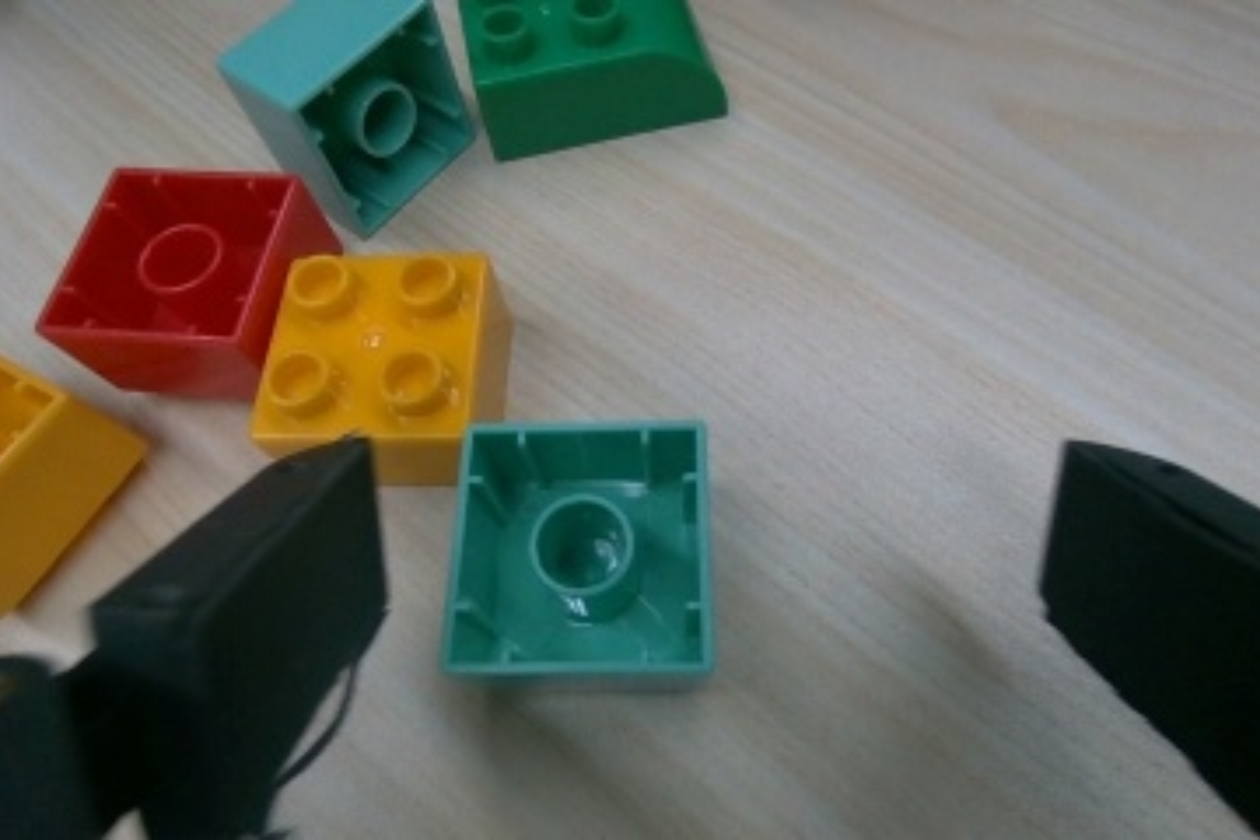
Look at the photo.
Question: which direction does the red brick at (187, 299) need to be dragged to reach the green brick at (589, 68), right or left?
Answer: right

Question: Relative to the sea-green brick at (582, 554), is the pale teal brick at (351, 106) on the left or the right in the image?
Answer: left

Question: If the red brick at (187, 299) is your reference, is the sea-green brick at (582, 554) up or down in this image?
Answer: down

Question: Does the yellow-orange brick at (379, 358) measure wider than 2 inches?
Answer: no

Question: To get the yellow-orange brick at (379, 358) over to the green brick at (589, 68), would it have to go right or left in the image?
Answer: right

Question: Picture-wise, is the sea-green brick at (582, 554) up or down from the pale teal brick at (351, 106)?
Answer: down

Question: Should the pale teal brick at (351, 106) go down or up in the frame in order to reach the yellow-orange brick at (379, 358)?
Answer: down

